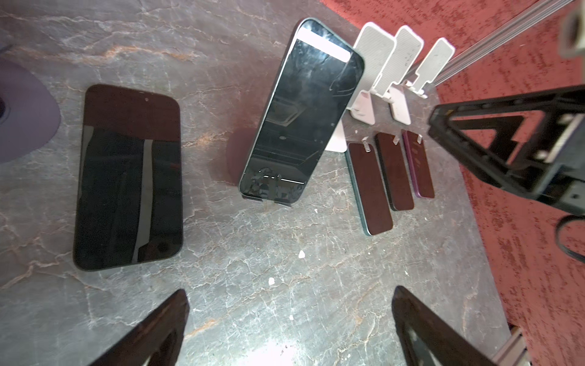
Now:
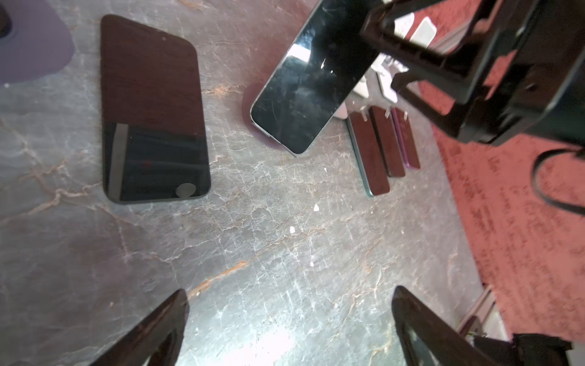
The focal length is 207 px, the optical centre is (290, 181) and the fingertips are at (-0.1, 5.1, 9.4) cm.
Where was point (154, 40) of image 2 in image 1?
[136, 103]
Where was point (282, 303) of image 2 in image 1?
[253, 362]
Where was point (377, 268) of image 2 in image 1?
[370, 317]
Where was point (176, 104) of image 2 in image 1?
[154, 164]
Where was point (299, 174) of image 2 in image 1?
[284, 219]
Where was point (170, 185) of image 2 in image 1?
[141, 246]
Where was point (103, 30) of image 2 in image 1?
[88, 101]
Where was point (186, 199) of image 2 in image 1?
[156, 258]
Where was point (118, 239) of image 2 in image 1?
[85, 306]
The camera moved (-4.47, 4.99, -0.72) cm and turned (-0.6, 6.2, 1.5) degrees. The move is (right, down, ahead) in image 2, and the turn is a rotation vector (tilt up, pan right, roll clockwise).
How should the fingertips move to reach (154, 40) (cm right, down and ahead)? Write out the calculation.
Same point in image 1: (136, 103)
Lens distortion: small
Without the rotation = (136, 103) rotated by (0.6, -6.2, -1.5) degrees = (95, 98)
Parallax in x = 95 - 154 = -59 px
Pixels from centre = 95 - 290 = -195 px
Depth = (focal length * move right - pixels from centre * move ahead) / parallax = (207 * (-4.47) - (-195) * (-0.72)) / (-59) = (-925.29 - 140.4) / (-59) = -1065.69 / (-59) = 18.1 cm
Right of the camera ≈ -12.0 cm
Down from the camera ≈ -11.6 cm
Offset = (right, down, depth) - fingertips = (-12.0, -11.6, 18.1) - (-0.1, 5.1, 9.4) = (-11.9, -16.7, 8.7) cm
Would the fingertips close on that exact spot? no
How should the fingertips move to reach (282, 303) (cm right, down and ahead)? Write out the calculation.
Same point in image 1: (253, 362)
Lens distortion: small
Without the rotation = (253, 362) rotated by (0.6, -6.2, -1.5) degrees = (235, 364)
Parallax in y = 364 - 303 = 61 px
Pixels from centre = 364 - 181 = 183 px
Depth = (focal length * move down - pixels from centre * move ahead) / parallax = (207 * 4.99 - 183 * (-0.72)) / 61 = (1032.93 - (-131.76)) / 61 = 1164.69 / 61 = 19.1 cm
Right of the camera ≈ -0.7 cm
Down from the camera ≈ 10.6 cm
Offset = (right, down, depth) - fingertips = (-0.7, 10.6, 19.1) - (-0.1, 5.1, 9.4) = (-0.6, 5.5, 9.7) cm
Would the fingertips close on that exact spot? no
